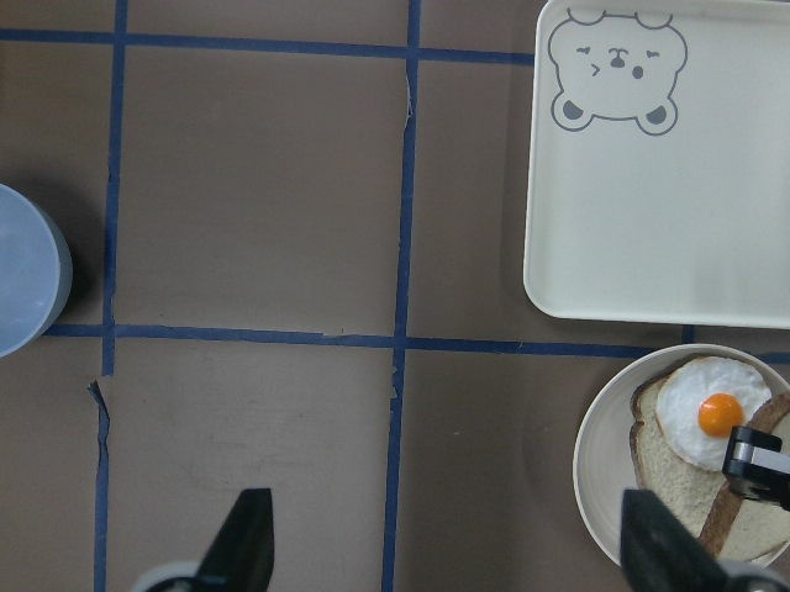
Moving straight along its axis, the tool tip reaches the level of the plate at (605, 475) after 30cm.
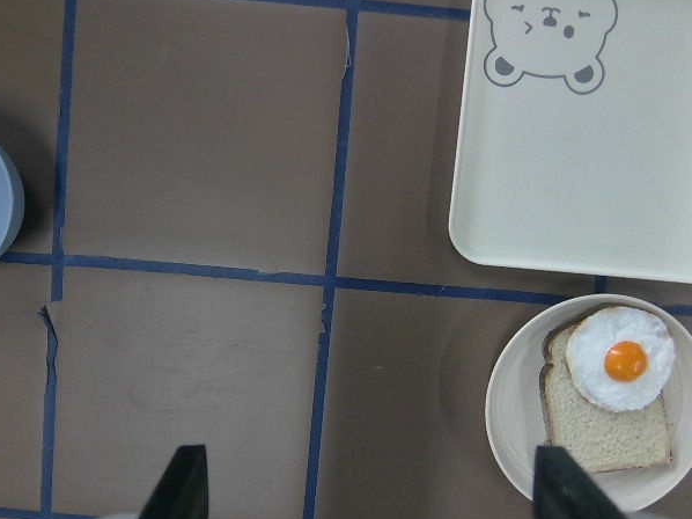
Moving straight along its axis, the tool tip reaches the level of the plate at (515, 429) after 31cm.
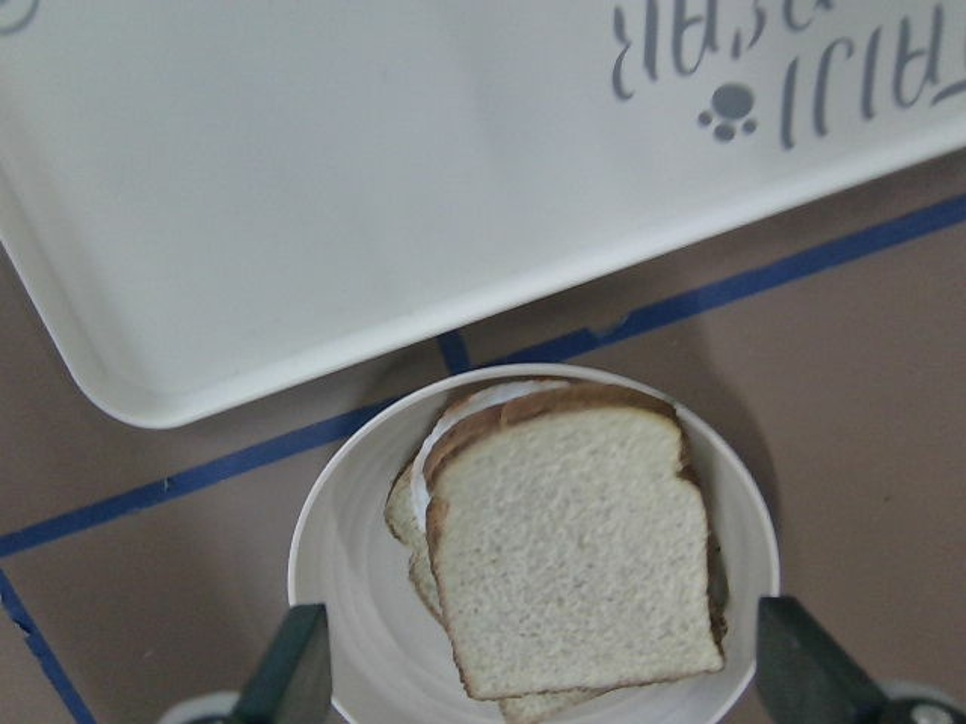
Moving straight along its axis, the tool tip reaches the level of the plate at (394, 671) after 15cm.
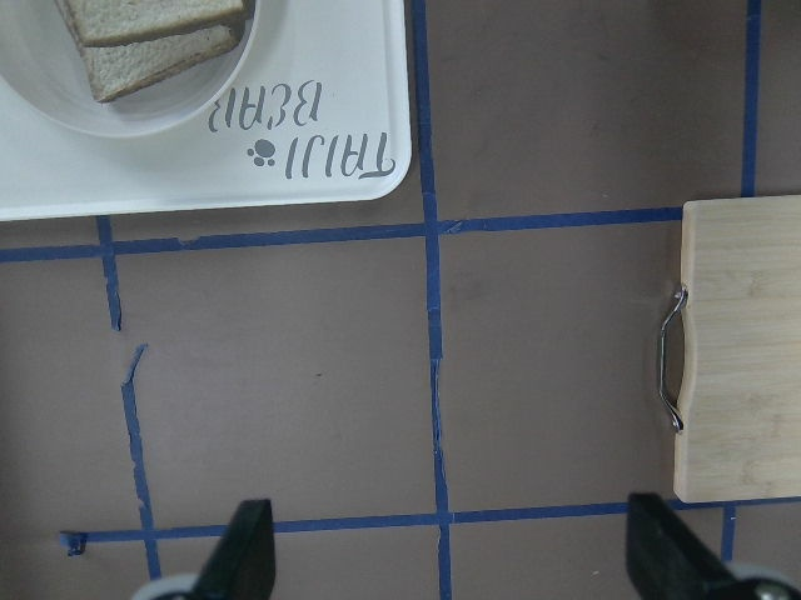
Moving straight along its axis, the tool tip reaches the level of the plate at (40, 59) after 28cm.
